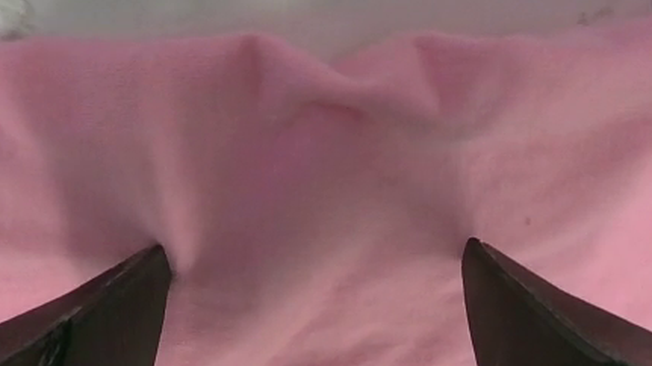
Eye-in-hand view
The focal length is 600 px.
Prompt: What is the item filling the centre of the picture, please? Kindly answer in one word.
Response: Cloth

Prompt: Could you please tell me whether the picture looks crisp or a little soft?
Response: The picture looks a little soft and blurry.

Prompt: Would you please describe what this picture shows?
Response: A wrinkled pink cloth lies on a pale grey surface, with two dark gripper fingers reaching in from the bottom corners.

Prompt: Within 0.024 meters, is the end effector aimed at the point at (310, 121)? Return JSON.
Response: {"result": false}

